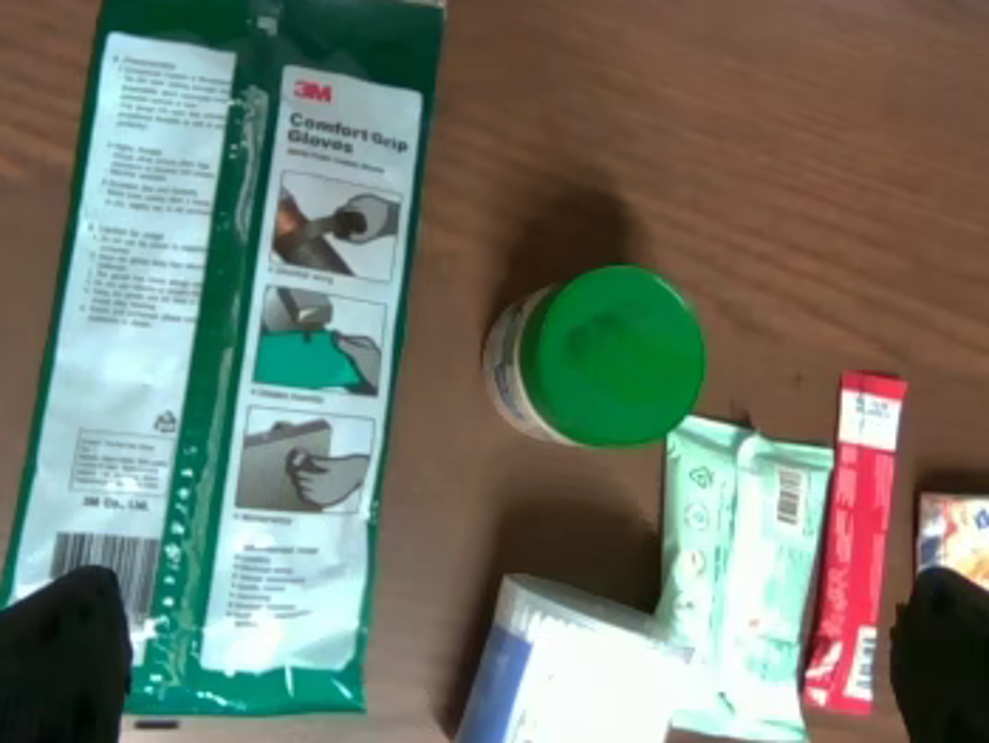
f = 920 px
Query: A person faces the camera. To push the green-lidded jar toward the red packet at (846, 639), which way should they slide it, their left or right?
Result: Left
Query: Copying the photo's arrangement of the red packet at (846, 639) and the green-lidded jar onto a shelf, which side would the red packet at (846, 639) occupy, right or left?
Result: Right
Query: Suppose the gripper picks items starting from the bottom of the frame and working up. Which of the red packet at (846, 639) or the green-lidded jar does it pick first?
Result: The red packet
